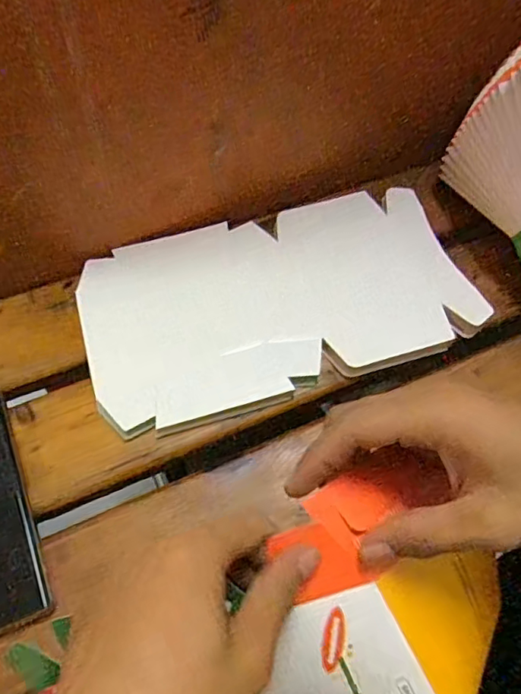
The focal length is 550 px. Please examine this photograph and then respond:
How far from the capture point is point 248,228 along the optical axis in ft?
1.651

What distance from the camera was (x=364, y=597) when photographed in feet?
0.795

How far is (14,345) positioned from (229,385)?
0.604 ft

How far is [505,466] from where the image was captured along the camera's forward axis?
0.698 ft

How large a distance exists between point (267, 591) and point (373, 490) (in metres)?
0.065

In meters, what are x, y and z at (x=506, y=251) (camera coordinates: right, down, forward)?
(0.220, -0.085, 0.489)

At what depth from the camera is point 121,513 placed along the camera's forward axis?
38.5 cm

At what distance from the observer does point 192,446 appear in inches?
16.27

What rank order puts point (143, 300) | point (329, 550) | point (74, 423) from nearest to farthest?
point (329, 550) < point (74, 423) < point (143, 300)

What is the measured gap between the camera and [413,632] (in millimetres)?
245

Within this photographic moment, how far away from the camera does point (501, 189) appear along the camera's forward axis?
0.461 metres

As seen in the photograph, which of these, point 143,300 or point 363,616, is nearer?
point 363,616

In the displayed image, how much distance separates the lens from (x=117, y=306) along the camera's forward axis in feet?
1.526

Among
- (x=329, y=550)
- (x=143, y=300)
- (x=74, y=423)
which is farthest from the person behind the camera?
(x=143, y=300)

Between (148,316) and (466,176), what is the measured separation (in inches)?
12.25

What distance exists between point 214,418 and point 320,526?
186mm

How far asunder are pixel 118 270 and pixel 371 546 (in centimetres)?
33.7

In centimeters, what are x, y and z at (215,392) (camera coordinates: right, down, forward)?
(-3.5, 3.6, 42.6)

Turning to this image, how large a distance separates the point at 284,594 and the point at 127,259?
346mm

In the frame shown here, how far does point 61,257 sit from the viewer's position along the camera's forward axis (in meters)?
0.494

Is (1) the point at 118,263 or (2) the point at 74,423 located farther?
(1) the point at 118,263

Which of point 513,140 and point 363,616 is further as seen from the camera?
point 513,140

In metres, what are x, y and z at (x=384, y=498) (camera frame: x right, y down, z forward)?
(0.056, 0.068, 0.245)
